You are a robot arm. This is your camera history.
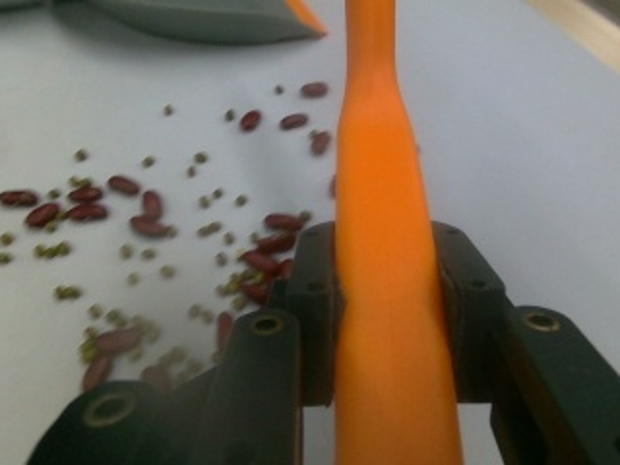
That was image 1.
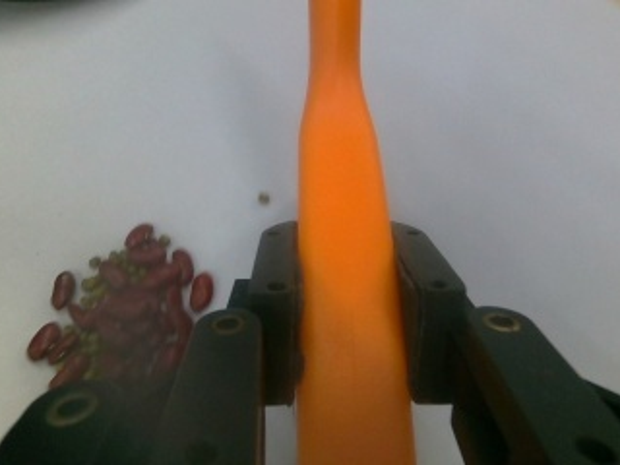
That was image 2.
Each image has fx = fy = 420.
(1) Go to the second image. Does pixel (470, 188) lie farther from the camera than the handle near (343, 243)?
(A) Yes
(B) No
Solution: A
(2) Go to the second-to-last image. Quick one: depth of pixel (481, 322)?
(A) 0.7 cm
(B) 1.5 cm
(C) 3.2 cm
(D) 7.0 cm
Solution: D
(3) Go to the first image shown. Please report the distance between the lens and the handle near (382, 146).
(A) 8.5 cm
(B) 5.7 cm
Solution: A
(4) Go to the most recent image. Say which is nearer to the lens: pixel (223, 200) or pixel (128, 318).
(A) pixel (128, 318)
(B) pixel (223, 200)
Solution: A
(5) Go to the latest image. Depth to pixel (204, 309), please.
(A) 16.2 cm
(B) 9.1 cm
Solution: A
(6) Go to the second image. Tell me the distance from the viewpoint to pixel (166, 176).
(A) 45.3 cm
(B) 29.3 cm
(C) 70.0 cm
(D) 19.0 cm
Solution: D
